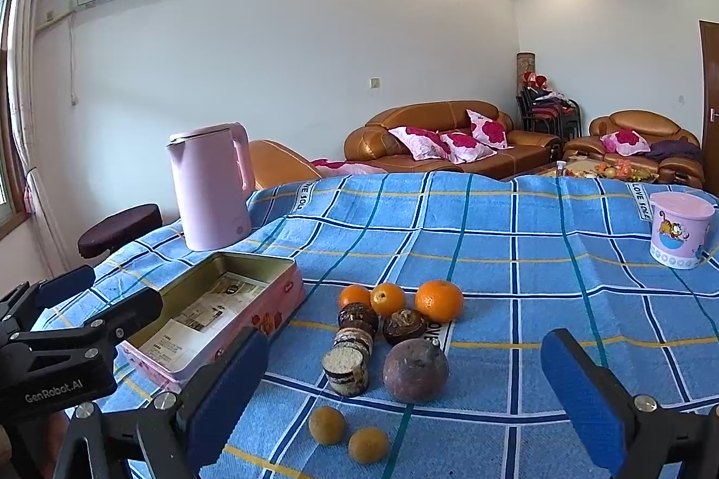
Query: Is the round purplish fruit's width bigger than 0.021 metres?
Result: yes
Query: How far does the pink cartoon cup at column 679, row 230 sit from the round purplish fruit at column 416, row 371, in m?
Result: roughly 0.375 metres
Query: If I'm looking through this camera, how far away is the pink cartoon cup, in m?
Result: roughly 0.317 metres
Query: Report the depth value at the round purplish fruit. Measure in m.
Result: roughly 0.214 metres
